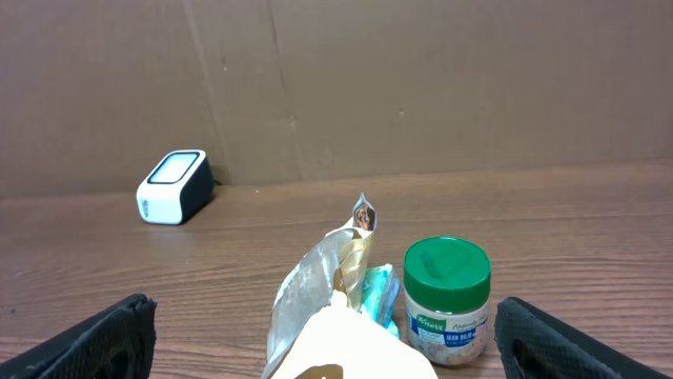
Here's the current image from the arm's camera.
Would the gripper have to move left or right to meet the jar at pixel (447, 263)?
right

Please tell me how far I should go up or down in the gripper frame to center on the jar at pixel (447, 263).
down by 91mm

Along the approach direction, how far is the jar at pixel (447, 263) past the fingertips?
144mm

